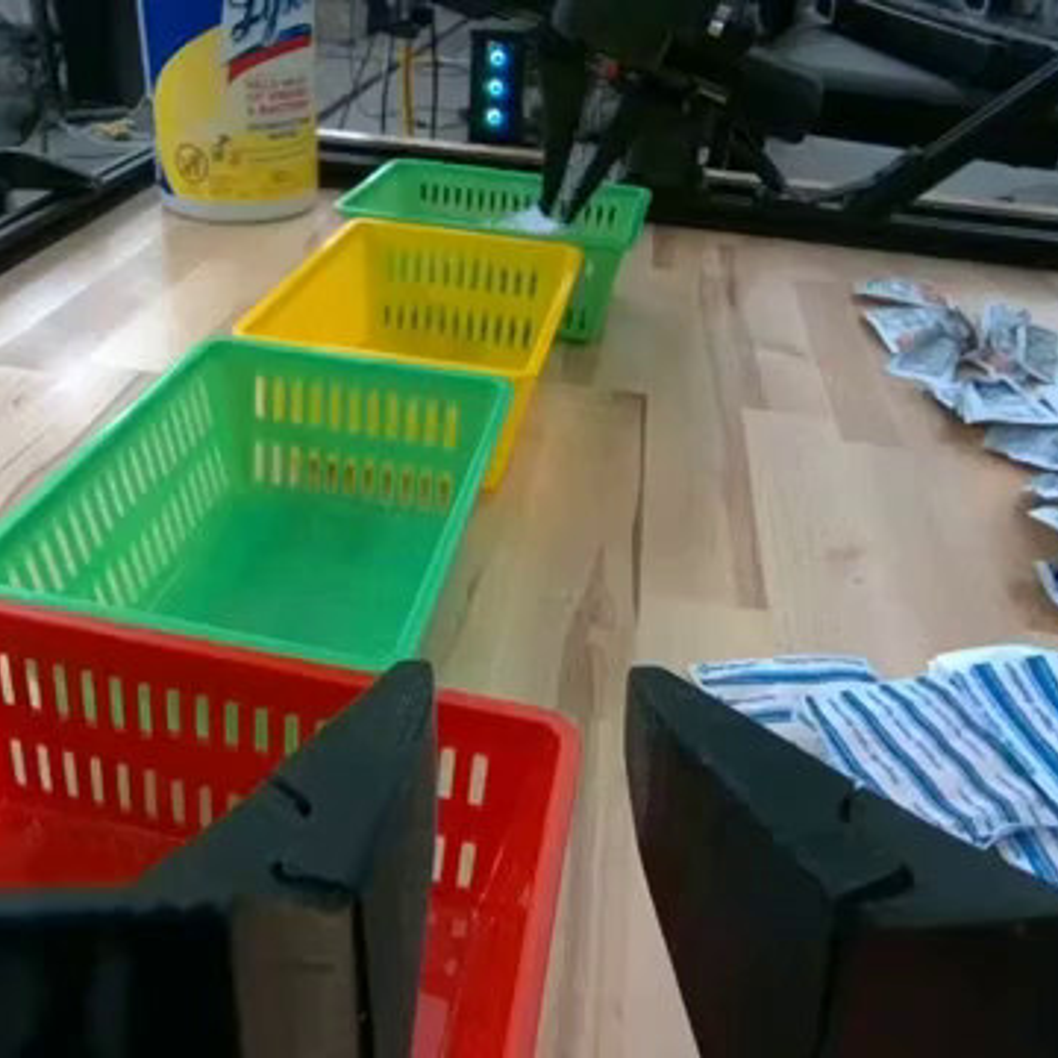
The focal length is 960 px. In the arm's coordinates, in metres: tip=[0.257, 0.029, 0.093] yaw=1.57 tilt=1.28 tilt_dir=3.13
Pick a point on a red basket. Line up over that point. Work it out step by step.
Red basket: at (22, 747)
Where the gripper would land: (491, 1021)
Error right in the image ≈ -0.118 m
Error up in the image ≈ 0.091 m
Image right, in the arm's axes = (cos(yaw), sin(yaw)) = (cos(1.57), sin(1.57)) = (0.001, 1.000)
Image up, in the arm's axes = (-sin(yaw), cos(yaw)) = (-1.000, 0.001)
Move = error right × image right + error up × image up = -0.118 × (0.001, 1.000) + 0.091 × (-1.000, 0.001) = (-0.091, -0.118) m
Target = tip + move = (0.257, 0.029) + (-0.091, -0.118) = (0.166, -0.089) m
Distance to move = √((-0.091)² + (-0.118)²) = 0.149 m
Lined up before the move (within 0.02 m)? 0.149 ≥ 0.02, so no
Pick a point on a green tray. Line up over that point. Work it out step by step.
Green tray: at (245, 524)
Where the gripper would land: (491, 1021)
Error right in the image ≈ -0.084 m
Error up in the image ≈ 0.223 m
Image right, in the arm's axes = (cos(yaw), sin(yaw)) = (cos(1.57), sin(1.57)) = (0.001, 1.000)
Image up, in the arm's axes = (-sin(yaw), cos(yaw)) = (-1.000, 0.001)
Move = error right × image right + error up × image up = -0.084 × (0.001, 1.000) + 0.223 × (-1.000, 0.001) = (-0.223, -0.084) m
Target = tip + move = (0.257, 0.029) + (-0.223, -0.084) = (0.034, -0.055) m
Distance to move = √((-0.223)² + (-0.084)²) = 0.238 m
Lined up before the move (within 0.02 m)? 0.238 ≥ 0.02, so no
